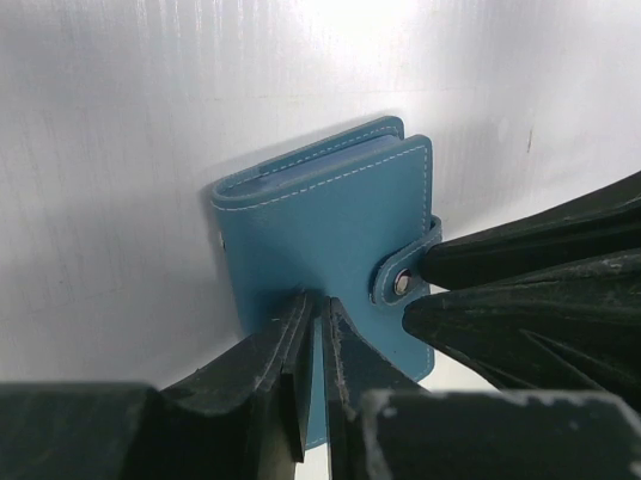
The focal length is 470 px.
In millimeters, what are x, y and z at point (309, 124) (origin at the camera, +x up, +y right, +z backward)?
(36, -4, -149)

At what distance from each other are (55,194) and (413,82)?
122 mm

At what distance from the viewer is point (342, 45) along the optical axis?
0.148m

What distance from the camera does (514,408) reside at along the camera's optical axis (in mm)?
33

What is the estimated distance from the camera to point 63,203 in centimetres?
11.4

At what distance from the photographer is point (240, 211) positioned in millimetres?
133

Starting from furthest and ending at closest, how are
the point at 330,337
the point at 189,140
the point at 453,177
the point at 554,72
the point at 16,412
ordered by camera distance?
1. the point at 554,72
2. the point at 453,177
3. the point at 189,140
4. the point at 330,337
5. the point at 16,412

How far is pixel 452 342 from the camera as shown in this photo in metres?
0.152

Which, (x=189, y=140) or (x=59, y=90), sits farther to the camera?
(x=189, y=140)

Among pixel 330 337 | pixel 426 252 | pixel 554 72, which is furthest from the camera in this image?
pixel 554 72

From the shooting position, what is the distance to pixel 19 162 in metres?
0.106

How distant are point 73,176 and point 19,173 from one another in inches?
0.43

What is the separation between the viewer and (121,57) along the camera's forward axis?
4.38 inches

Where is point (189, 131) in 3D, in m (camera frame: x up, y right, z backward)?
(0.029, -0.035, -0.127)

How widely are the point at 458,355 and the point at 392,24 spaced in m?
0.112

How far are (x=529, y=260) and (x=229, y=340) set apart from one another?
0.103 m

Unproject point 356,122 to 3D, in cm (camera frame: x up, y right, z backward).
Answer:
(4.0, 1.2, -16.0)

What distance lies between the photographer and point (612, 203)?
136 millimetres

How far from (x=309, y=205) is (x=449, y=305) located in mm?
53

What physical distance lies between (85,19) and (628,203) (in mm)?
149

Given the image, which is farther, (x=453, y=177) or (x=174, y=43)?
(x=453, y=177)

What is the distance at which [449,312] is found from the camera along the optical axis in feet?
0.476

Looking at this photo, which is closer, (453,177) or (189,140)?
(189,140)
